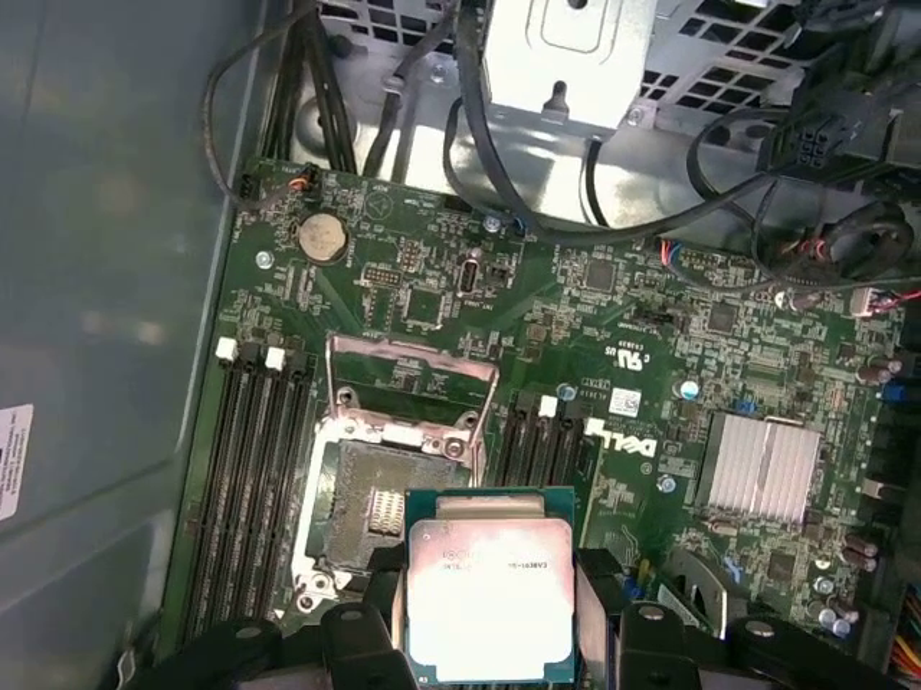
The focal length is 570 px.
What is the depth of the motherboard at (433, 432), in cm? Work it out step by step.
Physical size ≈ 30.6 cm
Edge pixels: (200, 407), (863, 479)
Apparent size = √((863 - 200)² + (479 - 407)²) = 667 px
Depth = focal length × physical size / apparent size = 570 × 30.6 / 667 = 26.1 cm
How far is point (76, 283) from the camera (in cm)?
15.6
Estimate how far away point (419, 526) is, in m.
0.147
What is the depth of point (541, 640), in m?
0.148
